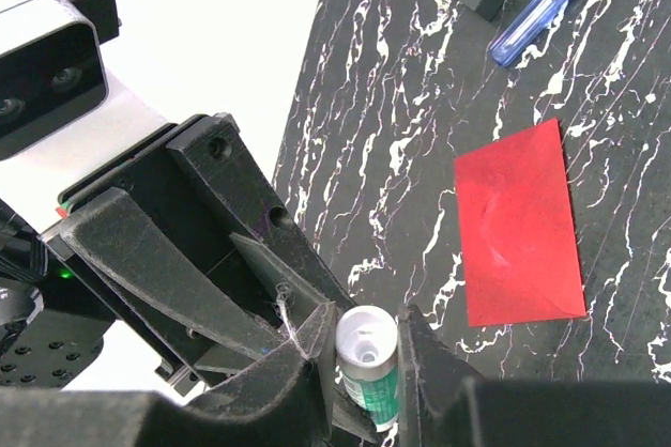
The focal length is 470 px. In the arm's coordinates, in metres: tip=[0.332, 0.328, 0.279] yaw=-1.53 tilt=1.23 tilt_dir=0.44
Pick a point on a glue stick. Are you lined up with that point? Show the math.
Glue stick: at (367, 328)
Going straight down, the gripper lands at: (647, 327)
Error right in the picture ≈ 0.008 m (measured parallel to the ground, though from here the point appears left of the landing spot)
Error up in the picture ≈ -0.005 m
Picture right, in the arm's axes = (cos(yaw), sin(yaw)) = (cos(-1.53), sin(-1.53)) = (0.041, -0.999)
Picture up, in the arm's axes = (-sin(yaw), cos(yaw)) = (0.999, 0.041)
Move = error right · picture right + error up · picture up = 0.008 · (0.041, -0.999) + (-0.005) · (0.999, 0.041) = (-0.005, -0.008) m
Goal = tip + move = (0.332, 0.328) + (-0.005, -0.008) = (0.327, 0.320) m
Distance to move = √((-0.005)² + (-0.008)²) = 0.009 m
Lined up (within 0.02 m)? 0.009 < 0.02, so yes
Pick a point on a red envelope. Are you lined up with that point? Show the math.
Red envelope: at (519, 243)
Going straight down, the gripper lands at: (647, 327)
Error right in the picture ≈ -0.093 m
Error up in the picture ≈ 0.075 m
Picture right, in the arm's axes = (cos(yaw), sin(yaw)) = (cos(-1.53), sin(-1.53)) = (0.041, -0.999)
Picture up, in the arm's axes = (-sin(yaw), cos(yaw)) = (0.999, 0.041)
Move = error right · picture right + error up · picture up = -0.093 · (0.041, -0.999) + 0.075 · (0.999, 0.041) = (0.071, 0.096) m
Goal = tip + move = (0.332, 0.328) + (0.071, 0.096) = (0.403, 0.424) m
Distance to move = √(0.071² + 0.096²) = 0.119 m
Lined up (within 0.02 m)? 0.119 ≥ 0.02, so no
